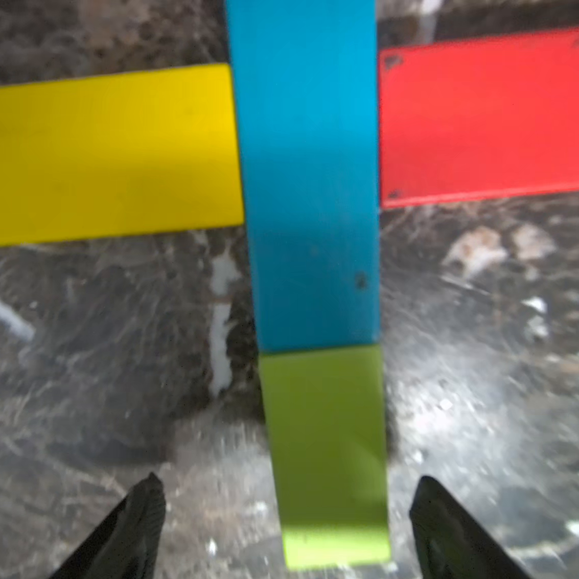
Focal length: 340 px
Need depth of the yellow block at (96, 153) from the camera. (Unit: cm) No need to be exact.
7 cm
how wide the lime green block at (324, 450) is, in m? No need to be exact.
0.03 m
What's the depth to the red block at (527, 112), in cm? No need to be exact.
7 cm
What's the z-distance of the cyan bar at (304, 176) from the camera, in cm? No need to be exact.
7 cm
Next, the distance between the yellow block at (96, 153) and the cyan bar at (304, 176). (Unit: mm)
44 mm
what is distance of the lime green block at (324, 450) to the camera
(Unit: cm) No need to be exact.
9 cm
